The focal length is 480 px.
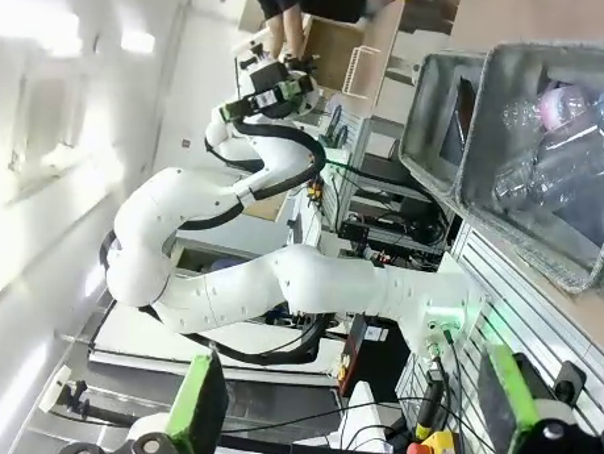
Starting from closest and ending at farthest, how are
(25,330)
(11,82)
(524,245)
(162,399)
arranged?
(524,245) < (11,82) < (25,330) < (162,399)

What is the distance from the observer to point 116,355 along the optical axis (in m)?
3.325

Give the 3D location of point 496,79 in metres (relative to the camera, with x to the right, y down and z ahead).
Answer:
(0.244, -0.188, 0.551)

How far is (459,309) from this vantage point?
912 mm

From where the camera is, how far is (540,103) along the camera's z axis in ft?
1.575

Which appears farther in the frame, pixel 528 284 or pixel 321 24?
pixel 321 24

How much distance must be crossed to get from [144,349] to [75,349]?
573mm

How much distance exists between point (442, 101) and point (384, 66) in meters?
1.314

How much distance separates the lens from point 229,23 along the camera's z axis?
14.511 feet

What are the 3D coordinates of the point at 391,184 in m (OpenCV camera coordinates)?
(0.452, -0.215, 2.389)

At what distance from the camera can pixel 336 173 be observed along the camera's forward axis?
7.609 ft

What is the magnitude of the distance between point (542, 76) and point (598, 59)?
6.68 inches

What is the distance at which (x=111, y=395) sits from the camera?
10.407 ft

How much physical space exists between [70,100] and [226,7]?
2.210 metres

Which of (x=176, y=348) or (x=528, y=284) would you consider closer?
(x=528, y=284)

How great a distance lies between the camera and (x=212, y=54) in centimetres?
455.1

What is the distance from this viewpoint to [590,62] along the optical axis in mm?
399

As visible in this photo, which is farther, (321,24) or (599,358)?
(321,24)

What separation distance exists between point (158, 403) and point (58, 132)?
6.591 feet

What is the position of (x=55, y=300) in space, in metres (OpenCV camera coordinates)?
(-1.836, 0.534, 3.210)

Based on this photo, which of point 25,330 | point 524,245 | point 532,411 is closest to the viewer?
point 532,411

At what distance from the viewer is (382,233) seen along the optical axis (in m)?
2.442

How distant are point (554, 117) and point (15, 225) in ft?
9.114
